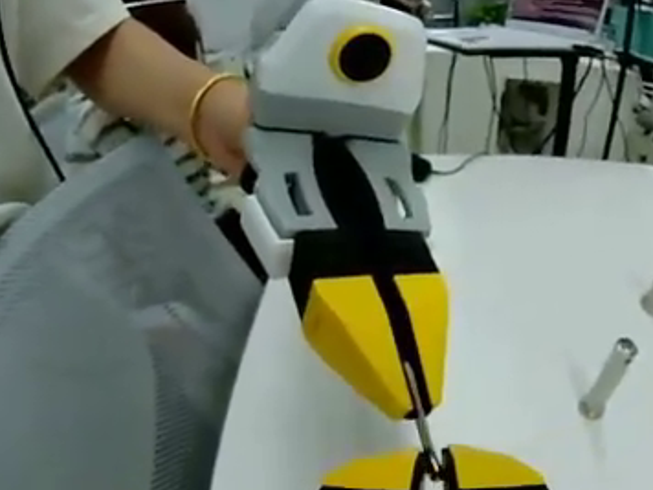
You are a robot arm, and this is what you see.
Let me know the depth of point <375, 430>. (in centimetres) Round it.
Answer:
21
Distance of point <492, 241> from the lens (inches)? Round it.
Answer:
14
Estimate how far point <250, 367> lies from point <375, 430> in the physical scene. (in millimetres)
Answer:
101
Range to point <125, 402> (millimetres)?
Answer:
206
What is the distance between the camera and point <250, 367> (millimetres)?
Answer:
263
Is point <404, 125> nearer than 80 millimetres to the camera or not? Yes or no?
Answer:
no
